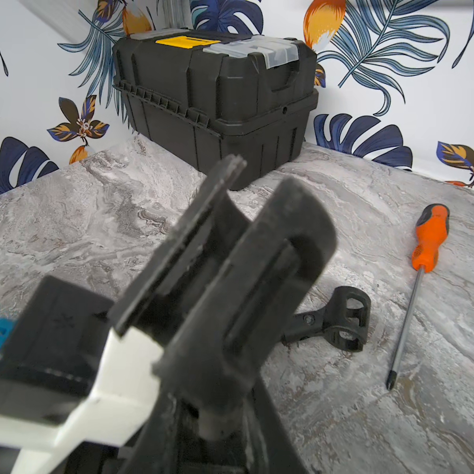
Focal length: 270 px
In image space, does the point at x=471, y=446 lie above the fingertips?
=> no
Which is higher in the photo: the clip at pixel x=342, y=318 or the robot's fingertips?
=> the clip at pixel x=342, y=318
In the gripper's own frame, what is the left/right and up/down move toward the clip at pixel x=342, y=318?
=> 0.115 m to the right; 0.088 m down
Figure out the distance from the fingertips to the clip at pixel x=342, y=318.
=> 0.191 m
